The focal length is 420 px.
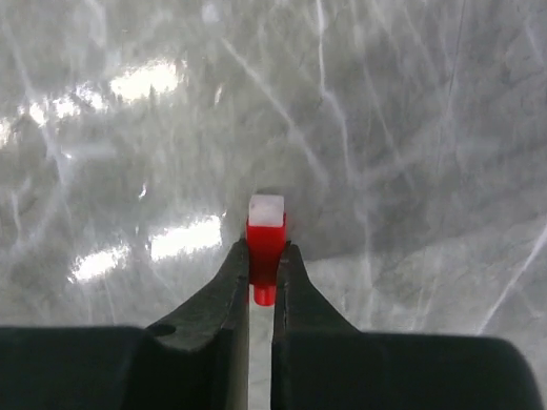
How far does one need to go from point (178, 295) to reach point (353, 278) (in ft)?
0.22

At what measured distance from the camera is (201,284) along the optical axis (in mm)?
157

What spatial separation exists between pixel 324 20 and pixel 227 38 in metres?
0.03

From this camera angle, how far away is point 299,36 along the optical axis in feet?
0.39

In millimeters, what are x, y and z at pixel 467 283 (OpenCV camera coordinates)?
(72, 29, 151)

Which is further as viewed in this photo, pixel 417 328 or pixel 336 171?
pixel 417 328

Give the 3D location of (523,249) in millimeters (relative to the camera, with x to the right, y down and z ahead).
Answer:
(89, 16, 144)

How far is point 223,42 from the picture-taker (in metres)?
0.12

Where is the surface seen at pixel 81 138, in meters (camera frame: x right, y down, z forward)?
(-0.063, -0.022, 0.136)

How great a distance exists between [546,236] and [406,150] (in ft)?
0.20

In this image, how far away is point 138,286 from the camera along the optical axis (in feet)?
0.52

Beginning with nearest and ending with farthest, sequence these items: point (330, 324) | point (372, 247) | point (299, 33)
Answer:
point (330, 324)
point (299, 33)
point (372, 247)

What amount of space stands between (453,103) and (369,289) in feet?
0.24

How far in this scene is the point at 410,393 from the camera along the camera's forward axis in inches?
1.22

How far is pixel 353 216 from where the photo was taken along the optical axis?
14.2cm

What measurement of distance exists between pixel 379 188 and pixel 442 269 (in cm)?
4.1

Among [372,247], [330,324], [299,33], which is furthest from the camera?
[372,247]

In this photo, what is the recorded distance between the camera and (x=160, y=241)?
150 mm

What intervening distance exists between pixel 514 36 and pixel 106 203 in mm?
139

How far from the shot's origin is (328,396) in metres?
0.03

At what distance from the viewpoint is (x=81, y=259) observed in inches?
6.12

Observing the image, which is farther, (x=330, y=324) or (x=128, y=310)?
(x=128, y=310)
